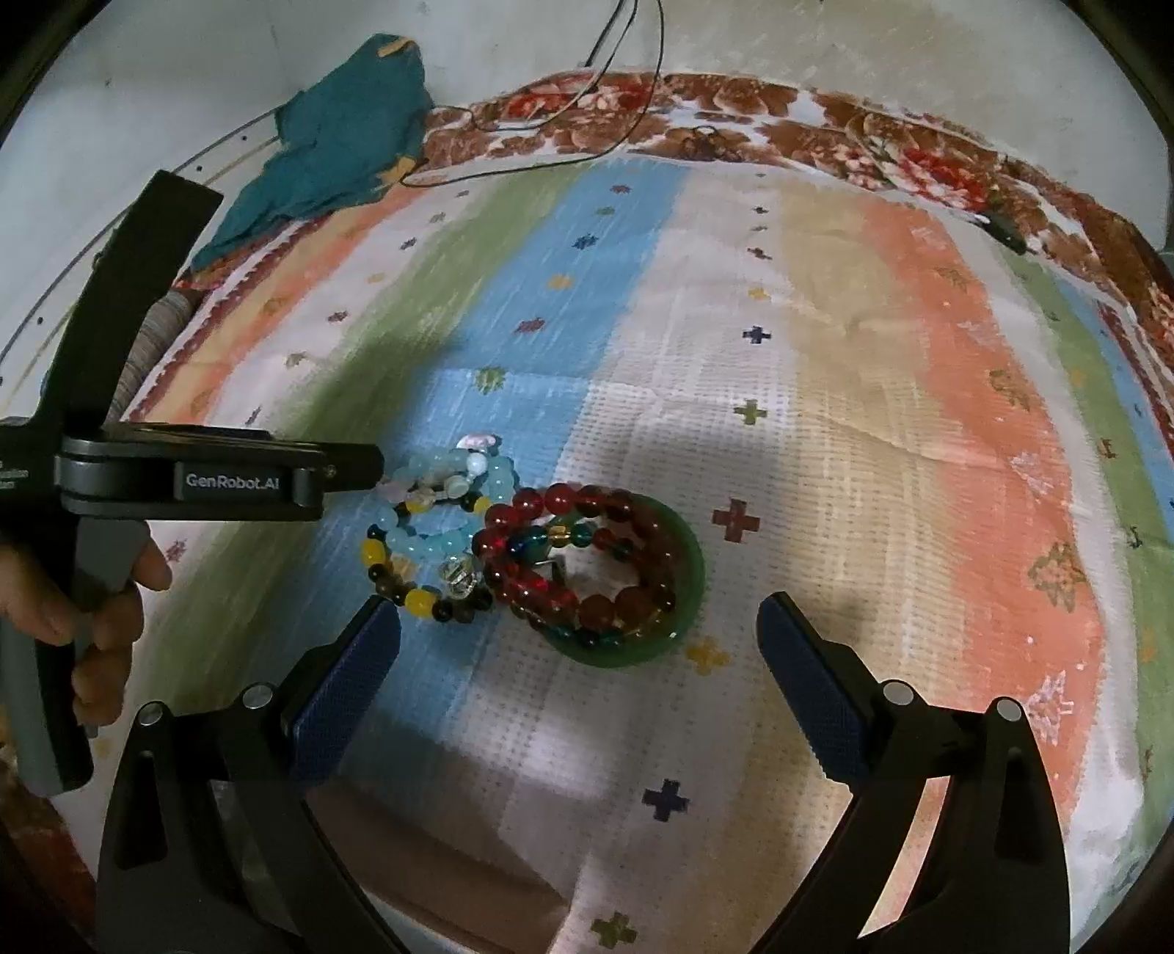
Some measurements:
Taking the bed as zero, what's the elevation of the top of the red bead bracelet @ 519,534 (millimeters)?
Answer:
It reaches 21 mm.
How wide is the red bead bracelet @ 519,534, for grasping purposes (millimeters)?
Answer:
Maybe 77 mm.
